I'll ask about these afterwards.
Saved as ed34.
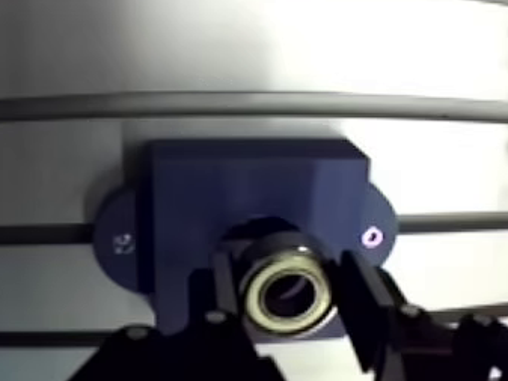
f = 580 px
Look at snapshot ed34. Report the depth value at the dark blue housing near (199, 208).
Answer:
19.2 cm
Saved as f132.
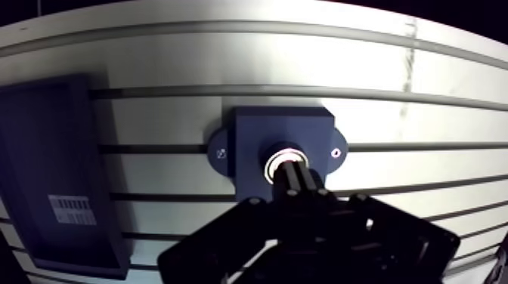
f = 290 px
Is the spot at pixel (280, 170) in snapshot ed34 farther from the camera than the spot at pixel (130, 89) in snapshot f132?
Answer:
no
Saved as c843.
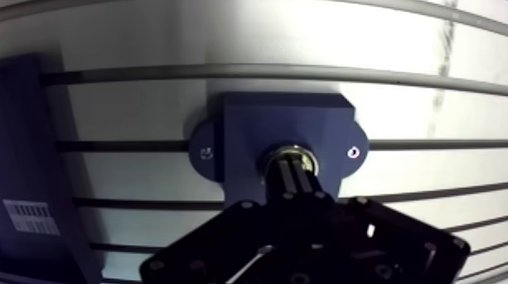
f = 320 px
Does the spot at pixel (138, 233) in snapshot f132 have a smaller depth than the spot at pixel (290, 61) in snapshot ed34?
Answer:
no
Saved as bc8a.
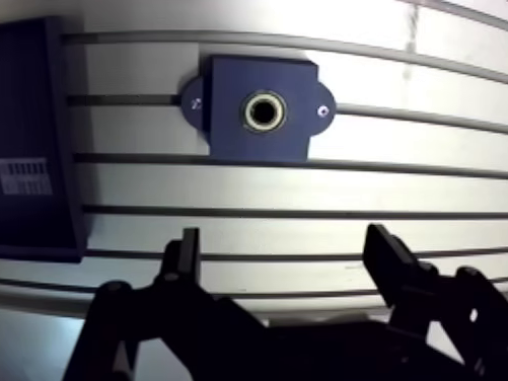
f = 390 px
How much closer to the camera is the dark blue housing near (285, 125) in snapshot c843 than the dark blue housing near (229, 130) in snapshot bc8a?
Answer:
10.0 cm
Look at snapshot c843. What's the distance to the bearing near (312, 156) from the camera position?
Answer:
18.0 cm
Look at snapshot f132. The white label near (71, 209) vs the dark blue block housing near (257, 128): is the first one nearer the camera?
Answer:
no
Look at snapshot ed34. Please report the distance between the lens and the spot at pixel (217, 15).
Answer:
19.4 cm
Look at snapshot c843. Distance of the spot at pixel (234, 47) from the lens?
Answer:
17.7 cm
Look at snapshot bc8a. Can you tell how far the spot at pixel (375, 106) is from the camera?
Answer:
30.6 cm
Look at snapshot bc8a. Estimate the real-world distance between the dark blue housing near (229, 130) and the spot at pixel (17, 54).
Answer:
17.9 cm
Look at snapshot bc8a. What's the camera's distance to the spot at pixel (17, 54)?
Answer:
24.7 cm
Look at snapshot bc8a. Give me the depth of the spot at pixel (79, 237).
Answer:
31.0 cm
